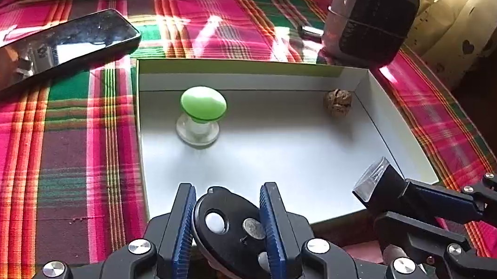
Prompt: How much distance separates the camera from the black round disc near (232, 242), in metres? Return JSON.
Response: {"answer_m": 0.103}

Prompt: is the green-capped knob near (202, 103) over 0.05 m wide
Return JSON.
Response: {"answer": false}

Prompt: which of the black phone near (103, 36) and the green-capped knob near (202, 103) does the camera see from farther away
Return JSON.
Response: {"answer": "black phone"}

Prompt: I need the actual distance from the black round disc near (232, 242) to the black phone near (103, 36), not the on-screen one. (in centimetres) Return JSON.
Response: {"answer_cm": 24.3}

